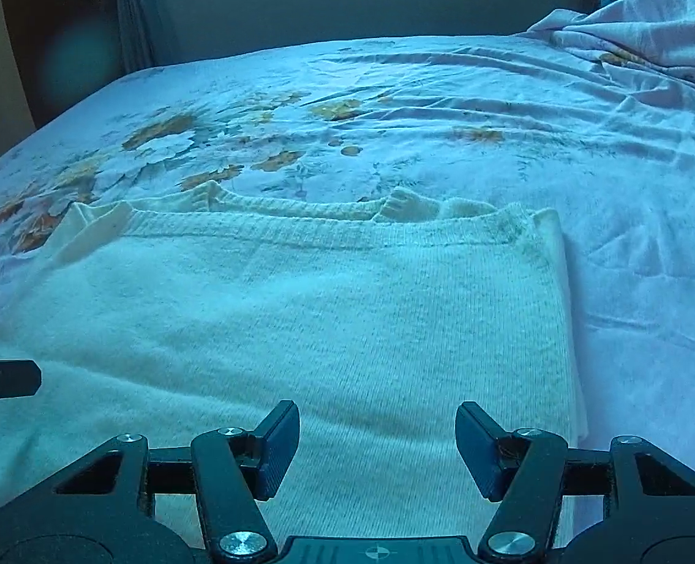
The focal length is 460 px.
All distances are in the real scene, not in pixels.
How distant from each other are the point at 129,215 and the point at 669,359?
42.3cm

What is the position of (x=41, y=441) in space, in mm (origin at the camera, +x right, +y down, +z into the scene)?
(-172, 86, 201)

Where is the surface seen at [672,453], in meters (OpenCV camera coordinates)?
(0.145, 0.076, 0.156)

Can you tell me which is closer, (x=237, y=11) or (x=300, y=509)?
(x=300, y=509)

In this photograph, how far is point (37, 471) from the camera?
18.7 cm

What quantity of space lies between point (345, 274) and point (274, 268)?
5.0cm

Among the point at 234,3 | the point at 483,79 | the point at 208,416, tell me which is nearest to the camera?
the point at 208,416

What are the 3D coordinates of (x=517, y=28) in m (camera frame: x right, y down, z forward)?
(0.636, -0.992, 1.488)

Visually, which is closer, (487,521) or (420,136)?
(487,521)

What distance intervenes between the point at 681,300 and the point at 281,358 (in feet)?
0.789

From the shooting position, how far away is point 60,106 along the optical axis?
2055mm

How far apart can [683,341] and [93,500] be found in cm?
26.9

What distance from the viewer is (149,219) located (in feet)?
1.213

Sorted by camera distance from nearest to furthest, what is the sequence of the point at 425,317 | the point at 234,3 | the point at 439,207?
the point at 425,317, the point at 439,207, the point at 234,3

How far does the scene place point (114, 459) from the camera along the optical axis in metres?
0.079

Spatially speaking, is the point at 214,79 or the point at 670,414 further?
the point at 214,79

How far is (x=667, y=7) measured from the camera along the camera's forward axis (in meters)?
0.526

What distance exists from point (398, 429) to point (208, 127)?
517 millimetres

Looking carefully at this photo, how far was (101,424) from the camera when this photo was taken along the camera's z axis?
20.9 centimetres

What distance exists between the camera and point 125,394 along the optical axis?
0.739ft

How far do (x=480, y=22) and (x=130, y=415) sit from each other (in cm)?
178.7

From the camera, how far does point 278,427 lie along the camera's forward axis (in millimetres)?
116

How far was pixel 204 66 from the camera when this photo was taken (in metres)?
1.065
